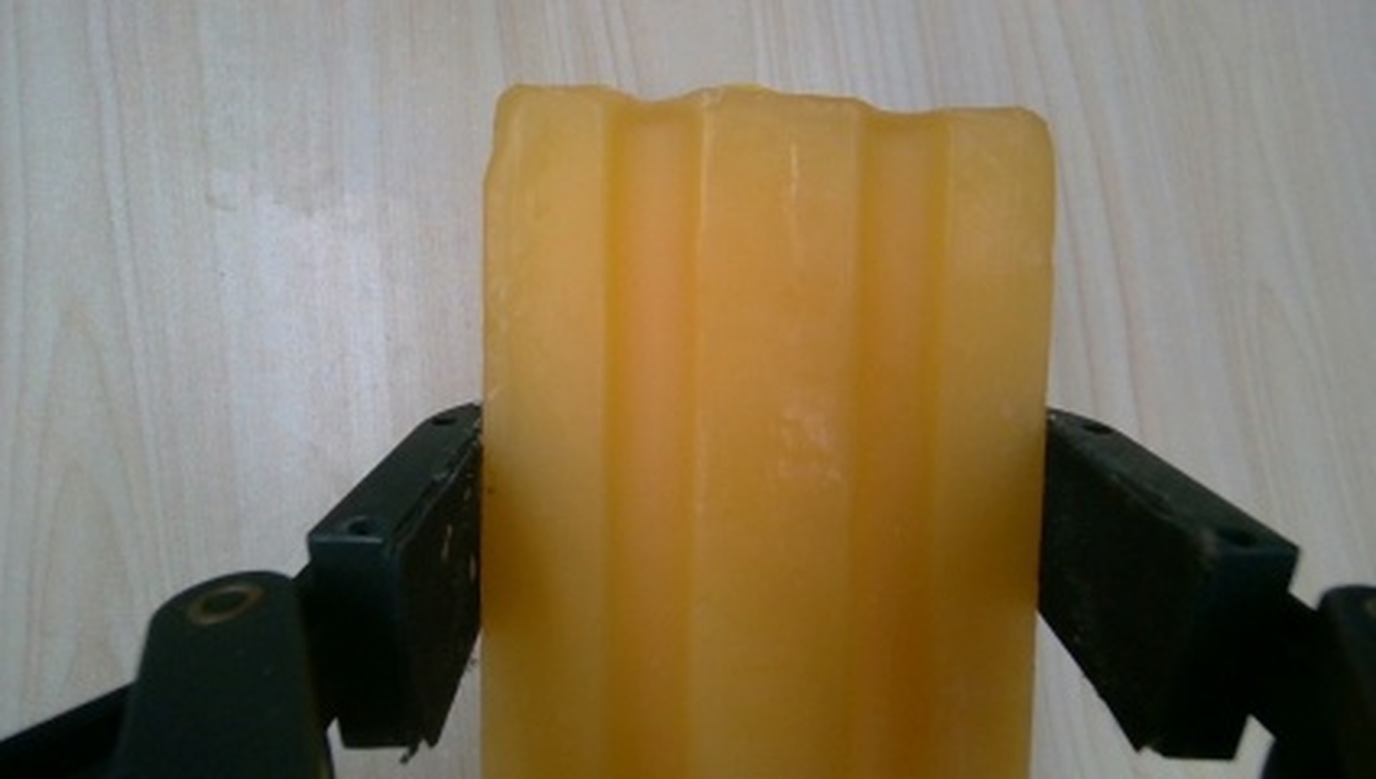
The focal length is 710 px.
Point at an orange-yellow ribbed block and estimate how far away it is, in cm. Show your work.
Position in the image: (770, 251)
Edge pixels: (484, 432), (1039, 436)
Size in the image = sqrt((1039 - 484)^2 + (436 - 432)^2) = 555 px
Real size ≈ 6.6 cm
Depth = focal length * real size / size in the image = 710 * 6.6 / 555 = 8.4 cm
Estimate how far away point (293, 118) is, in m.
0.195
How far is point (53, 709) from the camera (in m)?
0.175
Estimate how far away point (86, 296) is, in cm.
18.4
